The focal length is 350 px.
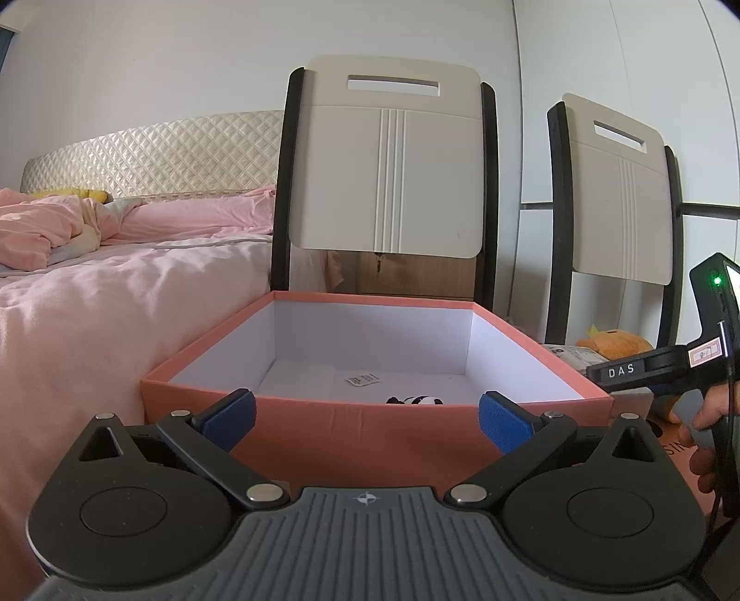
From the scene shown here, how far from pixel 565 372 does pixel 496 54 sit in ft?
5.161

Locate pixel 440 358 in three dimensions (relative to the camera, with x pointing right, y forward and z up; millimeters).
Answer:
(110, 501, -72)

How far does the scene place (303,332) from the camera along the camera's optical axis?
0.497 metres

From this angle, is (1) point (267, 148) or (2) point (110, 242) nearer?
(2) point (110, 242)

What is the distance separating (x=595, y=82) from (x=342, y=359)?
1.074 meters

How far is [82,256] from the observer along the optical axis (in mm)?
553

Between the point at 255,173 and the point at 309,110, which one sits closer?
the point at 309,110

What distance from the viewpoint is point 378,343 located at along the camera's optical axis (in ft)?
1.636

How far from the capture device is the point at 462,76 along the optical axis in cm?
45.9

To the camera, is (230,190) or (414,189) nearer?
(414,189)

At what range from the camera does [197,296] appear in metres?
0.298

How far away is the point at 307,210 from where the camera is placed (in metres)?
0.489

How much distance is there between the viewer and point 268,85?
117.7 cm

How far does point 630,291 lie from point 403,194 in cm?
64.9

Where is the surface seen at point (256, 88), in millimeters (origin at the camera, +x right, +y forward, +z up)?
(-458, 1178, 927)

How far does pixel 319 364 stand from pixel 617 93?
3.359 feet

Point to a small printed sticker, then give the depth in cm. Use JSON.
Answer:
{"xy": [362, 380], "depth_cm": 47.4}

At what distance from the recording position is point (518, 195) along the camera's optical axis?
1.319 metres
